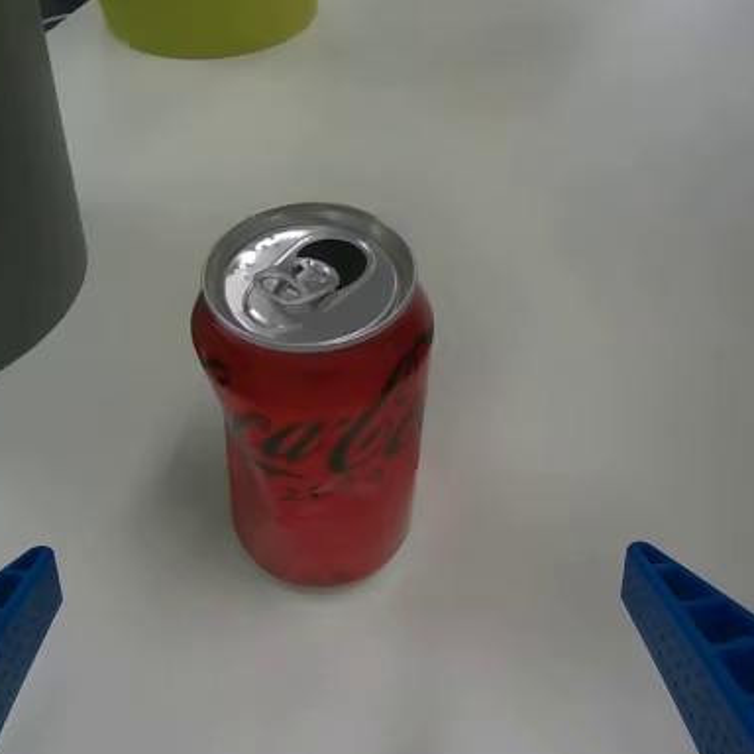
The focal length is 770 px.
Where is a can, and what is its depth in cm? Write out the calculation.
Location: (317, 393)
Opposite edges: (223, 416), (426, 371)
Size in the image = sqrt((426 - 223)^2 + (416 - 371)^2) = 208 px
True size ≈ 5.5 cm
Distance = focal length * true size / size in the image = 770 * 5.5 / 208 = 20.4 cm
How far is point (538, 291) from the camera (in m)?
0.37
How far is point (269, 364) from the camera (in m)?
0.18
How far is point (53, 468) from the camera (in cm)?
30.6
